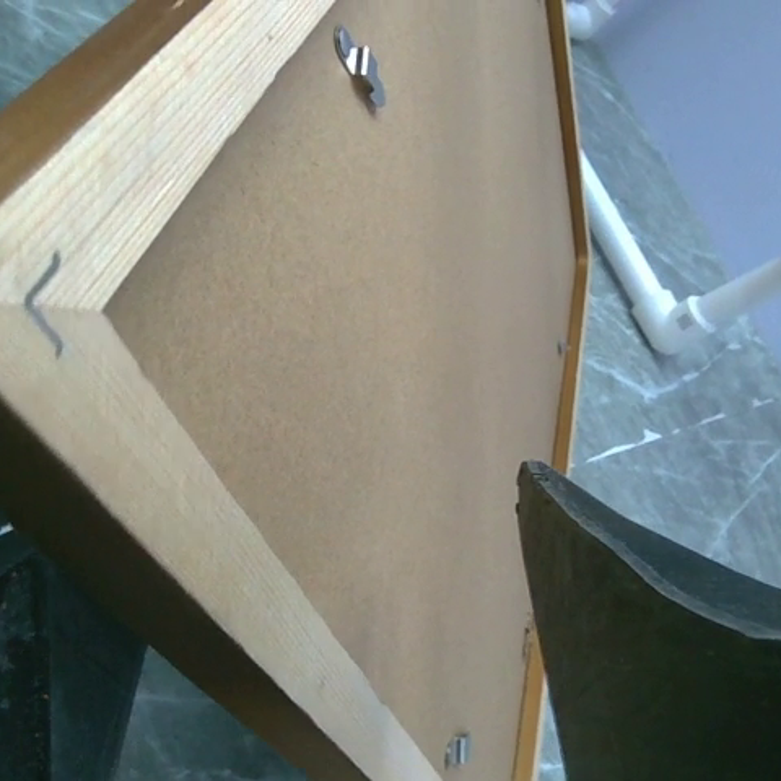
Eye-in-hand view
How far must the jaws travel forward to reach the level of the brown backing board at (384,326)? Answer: 4.2 centimeters along the approach axis.
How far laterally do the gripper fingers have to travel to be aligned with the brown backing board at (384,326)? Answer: It comes to 0.9 centimeters to the right.
